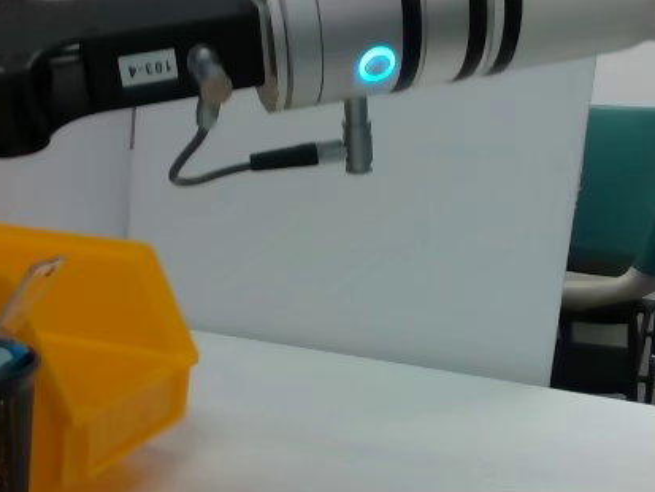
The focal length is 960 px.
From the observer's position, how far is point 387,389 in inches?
29.37

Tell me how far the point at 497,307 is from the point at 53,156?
1.274 feet

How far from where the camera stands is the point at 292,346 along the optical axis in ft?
2.873

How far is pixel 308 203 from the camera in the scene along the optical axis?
2.813ft

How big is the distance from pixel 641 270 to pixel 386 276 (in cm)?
83.5

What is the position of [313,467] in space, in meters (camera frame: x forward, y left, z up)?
(0.561, 0.008, -0.130)

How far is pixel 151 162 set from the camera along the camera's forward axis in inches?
34.99

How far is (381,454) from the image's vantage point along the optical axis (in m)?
0.592

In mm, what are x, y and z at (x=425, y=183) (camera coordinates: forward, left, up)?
(830, -84, 54)

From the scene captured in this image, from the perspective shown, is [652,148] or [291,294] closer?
[291,294]

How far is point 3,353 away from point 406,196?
53.6 centimetres

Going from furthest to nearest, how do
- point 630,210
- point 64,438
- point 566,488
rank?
point 630,210, point 566,488, point 64,438

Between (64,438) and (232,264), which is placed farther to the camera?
(232,264)

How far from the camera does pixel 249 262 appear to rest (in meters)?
0.876

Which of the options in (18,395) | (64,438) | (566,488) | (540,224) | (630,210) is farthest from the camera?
(630,210)

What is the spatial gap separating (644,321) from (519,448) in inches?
77.85

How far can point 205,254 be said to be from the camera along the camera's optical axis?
886mm

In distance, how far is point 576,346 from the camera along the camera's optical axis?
2.470 m

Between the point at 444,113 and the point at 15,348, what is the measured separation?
0.541 m

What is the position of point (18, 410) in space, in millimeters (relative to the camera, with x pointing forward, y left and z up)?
(328, 106, -56)

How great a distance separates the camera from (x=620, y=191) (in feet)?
6.003

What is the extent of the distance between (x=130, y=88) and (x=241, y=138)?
21.05 inches

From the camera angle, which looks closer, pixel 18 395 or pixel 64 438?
pixel 18 395
